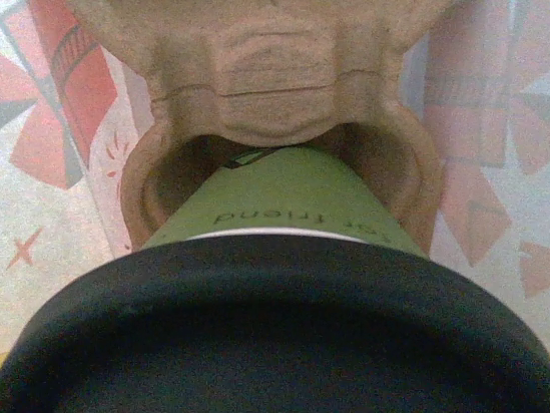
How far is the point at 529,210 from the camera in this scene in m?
0.180

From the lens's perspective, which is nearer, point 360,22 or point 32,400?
point 32,400

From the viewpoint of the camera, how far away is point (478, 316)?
0.188 ft

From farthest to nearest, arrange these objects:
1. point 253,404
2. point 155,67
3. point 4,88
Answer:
point 4,88 → point 155,67 → point 253,404

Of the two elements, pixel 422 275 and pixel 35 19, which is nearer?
pixel 422 275

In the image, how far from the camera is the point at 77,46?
0.447ft

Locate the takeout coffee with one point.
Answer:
(287, 205)

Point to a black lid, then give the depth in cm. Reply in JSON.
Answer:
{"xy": [277, 341], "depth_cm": 5.6}

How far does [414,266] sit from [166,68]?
3.61 inches

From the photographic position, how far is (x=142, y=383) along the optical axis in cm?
5.4

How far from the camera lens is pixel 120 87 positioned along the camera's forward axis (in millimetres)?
144

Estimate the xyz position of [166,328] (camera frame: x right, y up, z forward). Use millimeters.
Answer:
(-16, -18, 58)

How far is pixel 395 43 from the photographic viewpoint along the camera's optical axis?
0.118 m

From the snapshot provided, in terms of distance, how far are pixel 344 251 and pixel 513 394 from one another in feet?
0.119

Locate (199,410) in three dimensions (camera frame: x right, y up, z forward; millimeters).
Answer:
(-9, -26, 49)

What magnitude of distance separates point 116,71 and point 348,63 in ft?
0.271

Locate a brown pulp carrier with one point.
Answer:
(277, 71)

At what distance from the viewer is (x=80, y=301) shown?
5.7cm

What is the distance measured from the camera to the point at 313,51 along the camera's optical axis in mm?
113

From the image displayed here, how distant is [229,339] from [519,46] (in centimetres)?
15.2
